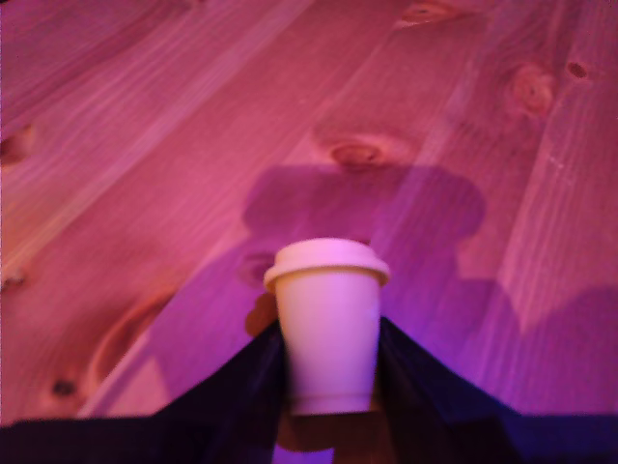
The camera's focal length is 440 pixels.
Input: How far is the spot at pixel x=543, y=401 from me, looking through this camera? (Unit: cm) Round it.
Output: 14 cm
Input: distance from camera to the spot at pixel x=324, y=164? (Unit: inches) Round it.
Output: 7 in
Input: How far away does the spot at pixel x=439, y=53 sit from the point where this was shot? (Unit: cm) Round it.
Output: 23 cm
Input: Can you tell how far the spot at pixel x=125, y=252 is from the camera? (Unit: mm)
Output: 148 mm
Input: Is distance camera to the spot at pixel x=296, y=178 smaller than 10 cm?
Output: Nope
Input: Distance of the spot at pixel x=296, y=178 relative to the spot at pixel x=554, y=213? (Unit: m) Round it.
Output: 0.11 m
